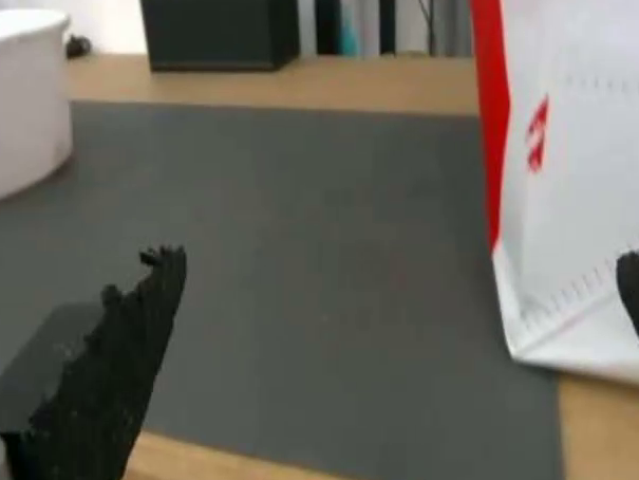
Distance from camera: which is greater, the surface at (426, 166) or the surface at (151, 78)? The surface at (151, 78)
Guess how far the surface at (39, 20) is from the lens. 516 mm
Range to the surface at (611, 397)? 224 mm
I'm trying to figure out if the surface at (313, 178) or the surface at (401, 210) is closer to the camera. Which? The surface at (401, 210)
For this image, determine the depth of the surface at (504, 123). 235 mm
